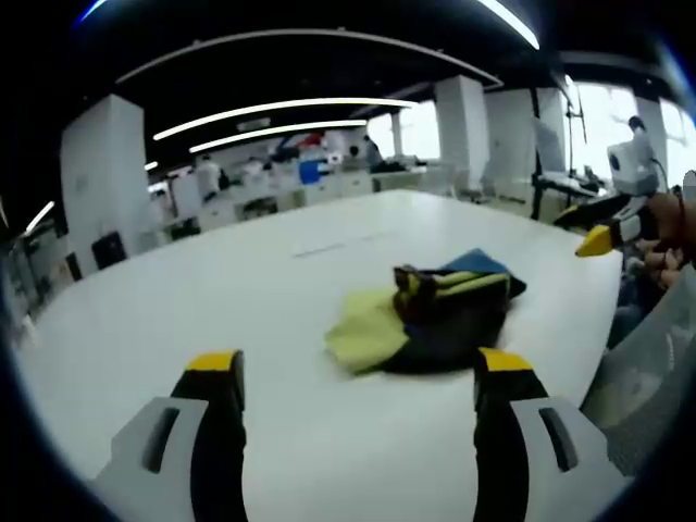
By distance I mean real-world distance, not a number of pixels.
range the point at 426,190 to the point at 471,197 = 1.11 m
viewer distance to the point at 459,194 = 3.10 m
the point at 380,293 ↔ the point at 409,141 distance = 5.89 m
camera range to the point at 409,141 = 5.29 m
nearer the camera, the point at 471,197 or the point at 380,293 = The point at 380,293
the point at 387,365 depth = 0.22 m
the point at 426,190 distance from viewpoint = 2.53 m
